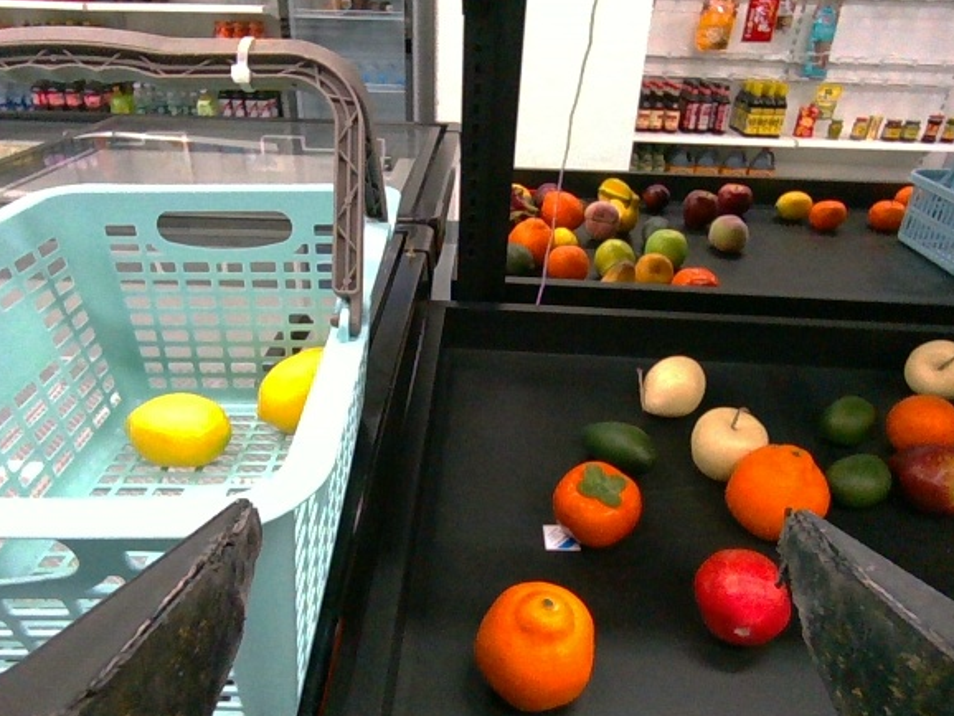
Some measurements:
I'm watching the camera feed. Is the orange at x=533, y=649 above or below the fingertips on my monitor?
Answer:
Below
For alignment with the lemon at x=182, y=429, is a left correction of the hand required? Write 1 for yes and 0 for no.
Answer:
1
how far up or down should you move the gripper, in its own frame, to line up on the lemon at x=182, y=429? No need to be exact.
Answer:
Down: 20 cm
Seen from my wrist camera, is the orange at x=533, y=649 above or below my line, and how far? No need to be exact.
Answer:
Down: 34 cm
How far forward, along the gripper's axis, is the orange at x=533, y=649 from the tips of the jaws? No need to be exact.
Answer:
24 cm
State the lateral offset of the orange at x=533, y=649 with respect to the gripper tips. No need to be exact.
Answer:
Right: 5 cm
